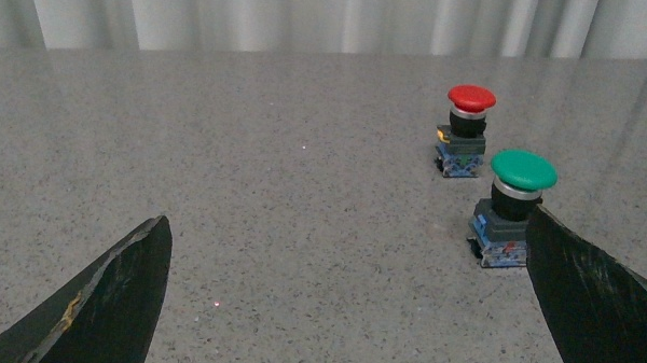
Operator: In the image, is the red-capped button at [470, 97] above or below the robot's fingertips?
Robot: In the image, the red-capped button at [470, 97] is above the robot's fingertips.
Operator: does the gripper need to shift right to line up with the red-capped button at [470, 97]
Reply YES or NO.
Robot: YES
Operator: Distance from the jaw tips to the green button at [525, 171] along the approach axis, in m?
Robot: 0.141 m or so.
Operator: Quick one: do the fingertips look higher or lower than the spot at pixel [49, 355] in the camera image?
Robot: The fingertips are higher in the camera image.
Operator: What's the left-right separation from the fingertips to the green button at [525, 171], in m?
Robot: 0.130 m right, more or less.
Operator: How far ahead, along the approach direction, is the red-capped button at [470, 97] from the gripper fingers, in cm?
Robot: I'd say 24.5 cm.
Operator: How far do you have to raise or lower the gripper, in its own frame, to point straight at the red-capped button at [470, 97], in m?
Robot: Shift 0.081 m down.
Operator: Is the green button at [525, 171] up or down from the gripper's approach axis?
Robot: It's down in the gripper's frame.
